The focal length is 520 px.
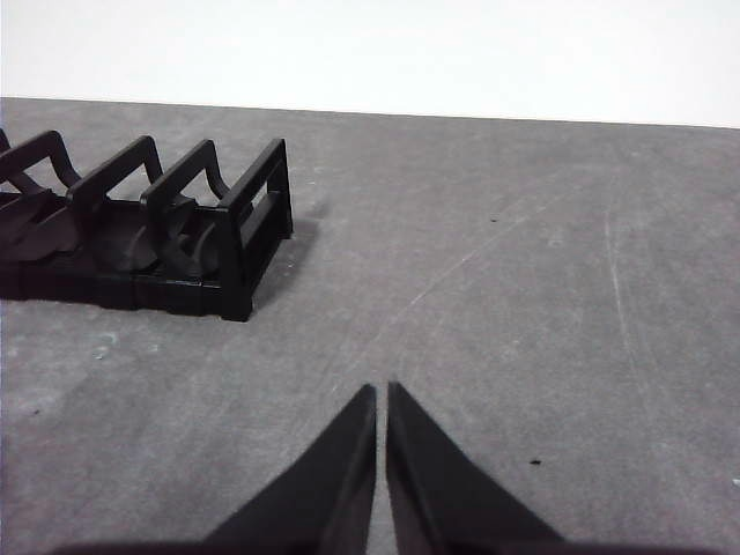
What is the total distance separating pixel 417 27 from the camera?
0.63 metres

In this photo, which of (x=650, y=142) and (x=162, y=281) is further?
(x=650, y=142)

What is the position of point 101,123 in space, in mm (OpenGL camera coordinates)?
(-333, 183, -628)

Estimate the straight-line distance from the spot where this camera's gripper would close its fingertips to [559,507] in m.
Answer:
0.15

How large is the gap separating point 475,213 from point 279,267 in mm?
182

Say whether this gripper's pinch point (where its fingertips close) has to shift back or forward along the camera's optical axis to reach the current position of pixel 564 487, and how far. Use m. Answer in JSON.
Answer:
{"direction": "forward", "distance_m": 0.111}

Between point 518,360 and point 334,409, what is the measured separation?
0.11 m

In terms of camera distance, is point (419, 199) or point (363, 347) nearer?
point (363, 347)

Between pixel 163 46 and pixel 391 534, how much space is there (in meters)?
0.66

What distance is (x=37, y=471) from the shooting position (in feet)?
0.77

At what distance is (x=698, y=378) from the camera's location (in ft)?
0.96

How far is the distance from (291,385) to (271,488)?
0.21 m

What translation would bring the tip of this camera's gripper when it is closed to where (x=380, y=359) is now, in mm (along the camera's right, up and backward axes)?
(0, -18, -178)

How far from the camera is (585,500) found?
9.02 inches

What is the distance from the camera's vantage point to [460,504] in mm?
74

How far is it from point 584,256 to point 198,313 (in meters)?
0.28

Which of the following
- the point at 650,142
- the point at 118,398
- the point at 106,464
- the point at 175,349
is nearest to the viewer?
the point at 106,464

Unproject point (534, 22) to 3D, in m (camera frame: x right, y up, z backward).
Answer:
(0.184, 0.301, -0.622)

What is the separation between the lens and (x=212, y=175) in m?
0.38

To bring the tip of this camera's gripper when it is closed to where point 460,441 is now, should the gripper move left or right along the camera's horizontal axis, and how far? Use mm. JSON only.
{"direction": "right", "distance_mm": 39}

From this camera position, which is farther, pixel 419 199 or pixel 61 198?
pixel 419 199

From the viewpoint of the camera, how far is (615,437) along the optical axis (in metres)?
0.26

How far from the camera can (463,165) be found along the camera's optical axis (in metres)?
0.55

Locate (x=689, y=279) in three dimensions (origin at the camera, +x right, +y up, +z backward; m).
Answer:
(0.223, -0.002, -0.376)

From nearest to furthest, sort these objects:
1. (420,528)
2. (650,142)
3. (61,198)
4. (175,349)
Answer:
1. (420,528)
2. (175,349)
3. (61,198)
4. (650,142)

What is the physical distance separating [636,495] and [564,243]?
0.737ft

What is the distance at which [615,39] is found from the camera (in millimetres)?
626
